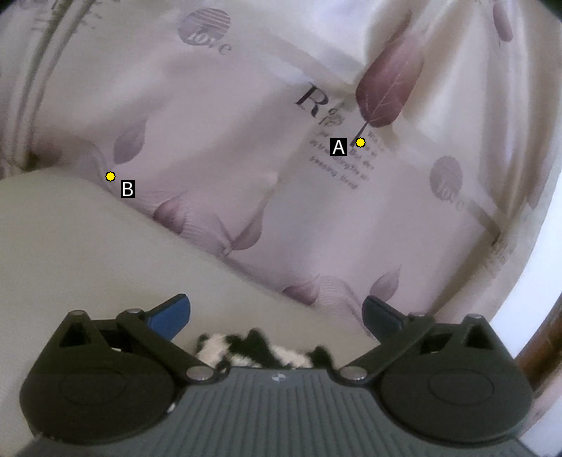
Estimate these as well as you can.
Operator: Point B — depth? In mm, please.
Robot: about 376 millimetres
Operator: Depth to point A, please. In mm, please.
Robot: about 316 millimetres
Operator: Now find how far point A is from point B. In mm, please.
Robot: about 399 millimetres
